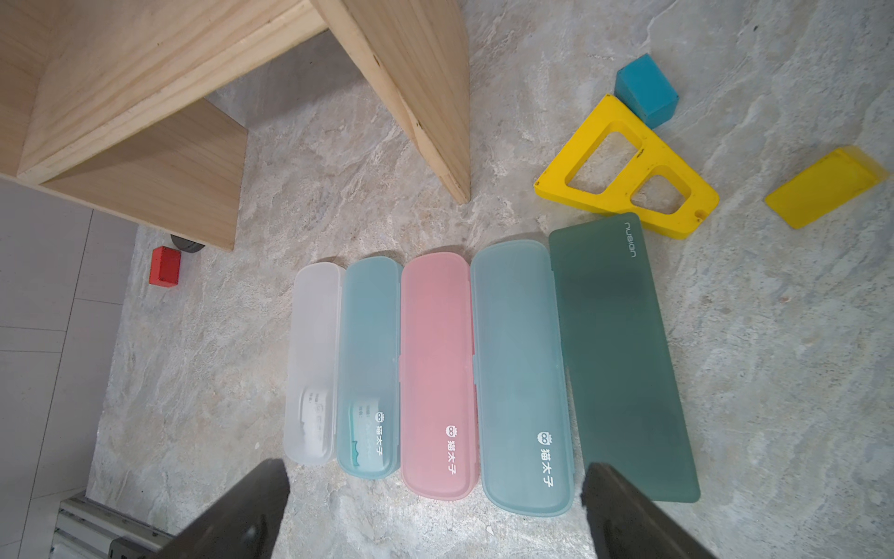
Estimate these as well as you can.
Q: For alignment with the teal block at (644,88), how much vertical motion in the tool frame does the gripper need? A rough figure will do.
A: up by 5 inches
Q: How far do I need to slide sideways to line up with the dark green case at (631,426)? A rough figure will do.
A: right by 6 inches
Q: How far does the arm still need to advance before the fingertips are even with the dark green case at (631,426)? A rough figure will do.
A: roughly 4 inches
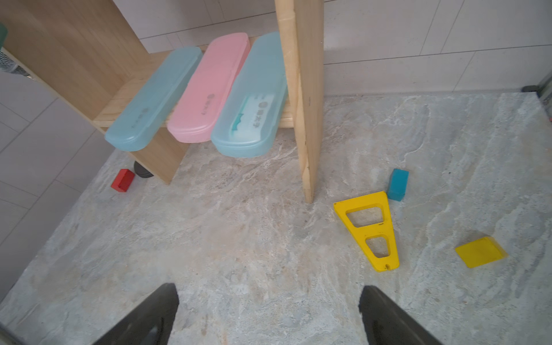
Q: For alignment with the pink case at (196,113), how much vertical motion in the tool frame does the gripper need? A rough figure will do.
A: up by 2 inches
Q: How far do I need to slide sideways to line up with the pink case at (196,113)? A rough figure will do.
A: left by 4 inches
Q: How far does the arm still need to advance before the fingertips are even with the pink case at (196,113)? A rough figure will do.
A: roughly 8 inches
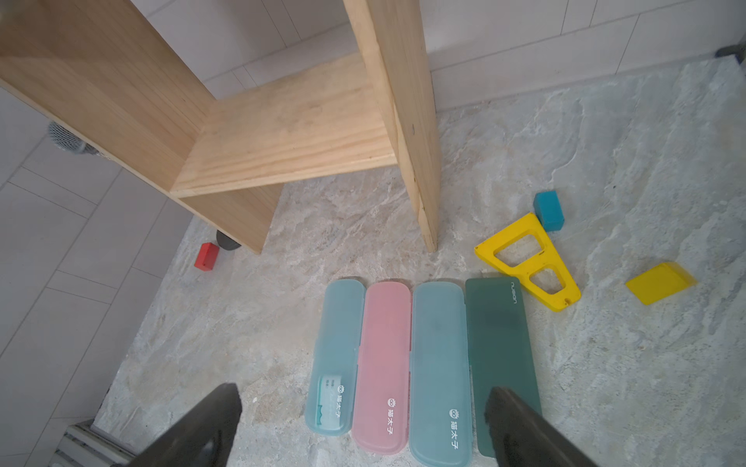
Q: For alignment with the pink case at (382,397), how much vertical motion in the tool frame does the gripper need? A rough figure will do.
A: down by 10 inches
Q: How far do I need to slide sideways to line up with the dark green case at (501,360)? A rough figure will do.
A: right by 7 inches
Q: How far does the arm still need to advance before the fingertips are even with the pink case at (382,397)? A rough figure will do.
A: roughly 7 inches
